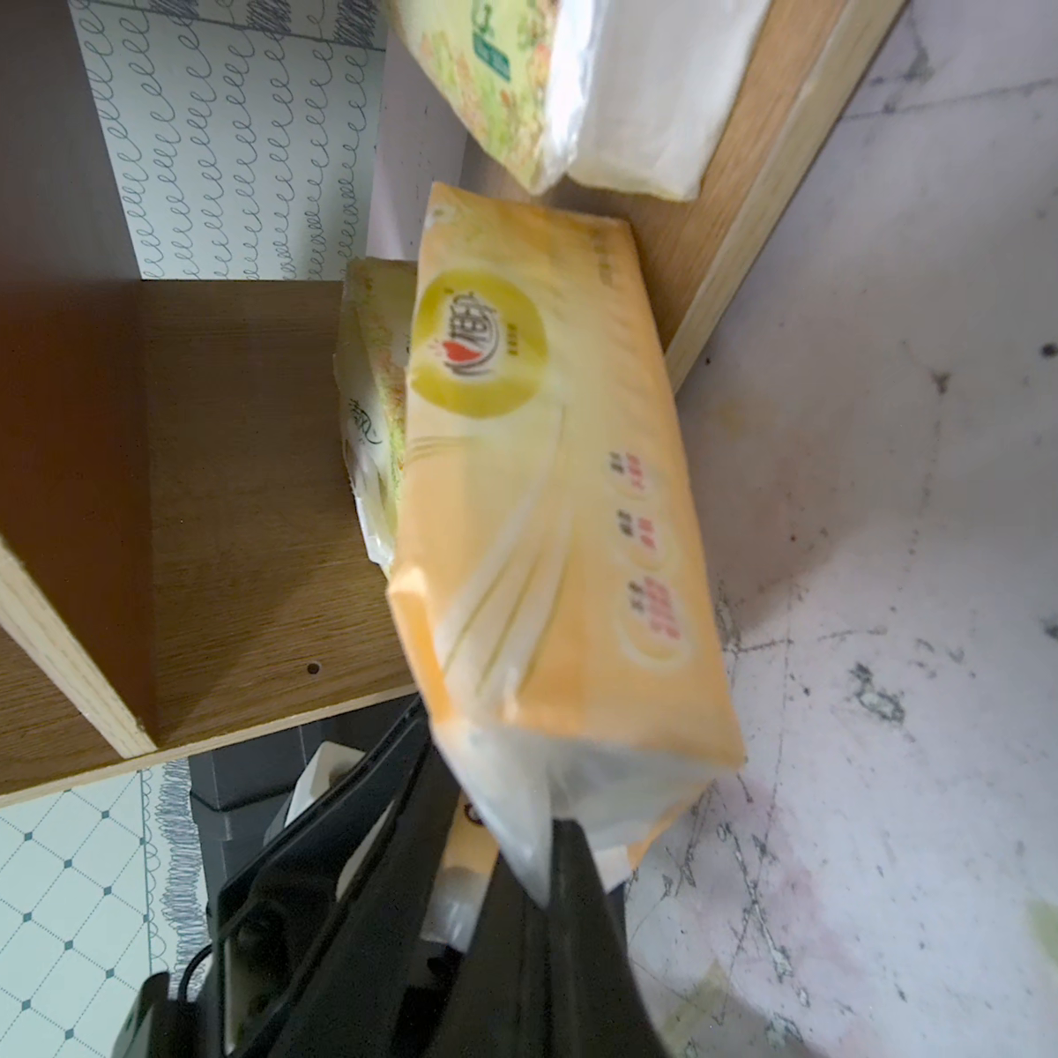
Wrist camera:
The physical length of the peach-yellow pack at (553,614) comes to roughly 0.133 m.
